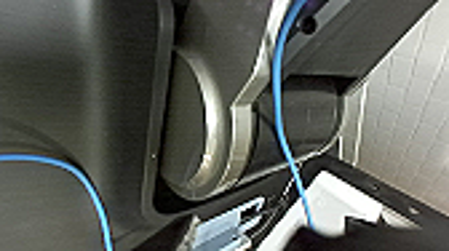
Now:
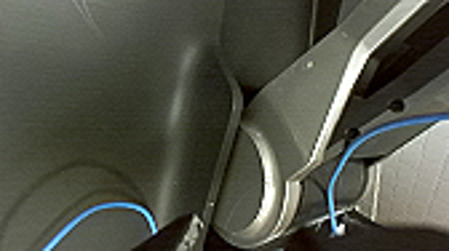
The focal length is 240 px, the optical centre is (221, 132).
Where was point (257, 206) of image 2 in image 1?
[201, 149]
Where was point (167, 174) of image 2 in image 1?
[93, 122]
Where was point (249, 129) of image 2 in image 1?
[187, 54]
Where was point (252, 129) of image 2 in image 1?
[190, 54]
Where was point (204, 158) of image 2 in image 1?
[136, 98]
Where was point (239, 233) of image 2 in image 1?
[187, 184]
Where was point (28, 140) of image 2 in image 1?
out of view
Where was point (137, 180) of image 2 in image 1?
[51, 130]
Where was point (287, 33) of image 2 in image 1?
out of view
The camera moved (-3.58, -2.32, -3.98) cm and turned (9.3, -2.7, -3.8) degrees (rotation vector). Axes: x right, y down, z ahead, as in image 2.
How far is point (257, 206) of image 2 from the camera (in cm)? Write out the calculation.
Same point in image 1: (201, 149)
Lens distortion: small
Without the rotation = (201, 149) rotated by (-9.3, 2.7, 3.8) degrees = (210, 188)
Parallax in x = 210 - 257 = -47 px
Pixels from centre = 210 - 221 = -11 px
Depth = (focal length * move right - pixels from centre * move ahead) / parallax = (240 * (-3.58) - (-11) * (-3.98)) / (-47) = (-859.2 - 43.78) / (-47) = -902.98 / (-47) = 19.2 cm
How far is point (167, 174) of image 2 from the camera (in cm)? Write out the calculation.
Same point in image 1: (93, 122)
Lens distortion: small
Without the rotation = (93, 122) rotated by (-9.3, 2.7, 3.8) degrees = (106, 153)
Parallax in x = 106 - 167 = -61 px
Pixels from centre = 106 - 221 = -115 px
Depth = (focal length * move right - pixels from centre * move ahead) / parallax = (240 * (-3.58) - (-115) * (-3.98)) / (-61) = (-859.2 - 457.7) / (-61) = -1316.9 / (-61) = 21.6 cm
